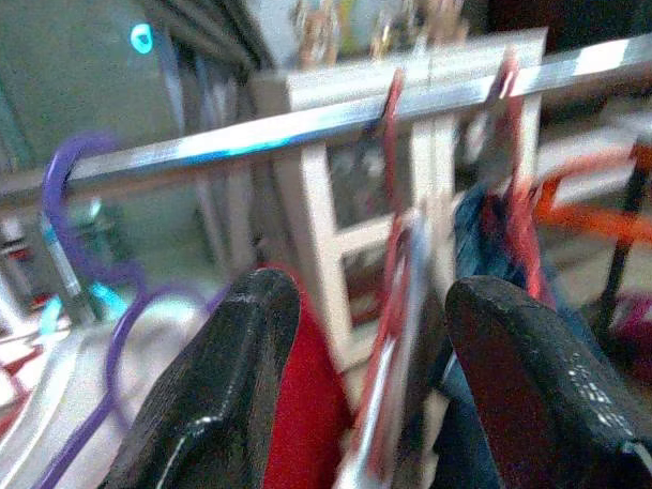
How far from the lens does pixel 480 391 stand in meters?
0.082

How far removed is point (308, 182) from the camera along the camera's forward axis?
943 mm

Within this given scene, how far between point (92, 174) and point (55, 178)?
1.5 centimetres

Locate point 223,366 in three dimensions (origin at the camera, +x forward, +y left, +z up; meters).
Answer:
(0.064, 0.015, -0.018)

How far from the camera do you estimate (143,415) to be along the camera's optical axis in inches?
2.41

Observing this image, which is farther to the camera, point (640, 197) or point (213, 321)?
point (640, 197)

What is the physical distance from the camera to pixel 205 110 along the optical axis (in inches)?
44.88

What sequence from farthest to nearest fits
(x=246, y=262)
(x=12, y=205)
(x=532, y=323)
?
1. (x=246, y=262)
2. (x=12, y=205)
3. (x=532, y=323)

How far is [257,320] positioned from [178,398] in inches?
0.71

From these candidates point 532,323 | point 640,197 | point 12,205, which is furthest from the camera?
point 640,197

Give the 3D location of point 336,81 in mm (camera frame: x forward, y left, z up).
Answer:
(893, -22, 335)

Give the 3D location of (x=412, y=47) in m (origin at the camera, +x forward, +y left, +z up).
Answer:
(1.200, -0.242, 0.549)

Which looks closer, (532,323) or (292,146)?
(532,323)

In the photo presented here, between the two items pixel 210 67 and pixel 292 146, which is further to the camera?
pixel 210 67

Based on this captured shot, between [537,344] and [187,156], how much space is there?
18.0cm

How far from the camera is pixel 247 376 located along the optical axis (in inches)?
2.50

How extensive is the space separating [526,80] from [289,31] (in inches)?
38.52

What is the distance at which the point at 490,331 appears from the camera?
77 millimetres

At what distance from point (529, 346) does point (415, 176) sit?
1021 millimetres

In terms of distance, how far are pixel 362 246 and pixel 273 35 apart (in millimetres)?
575

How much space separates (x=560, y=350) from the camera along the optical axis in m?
0.064

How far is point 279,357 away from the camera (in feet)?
0.275

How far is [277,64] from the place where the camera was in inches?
43.99
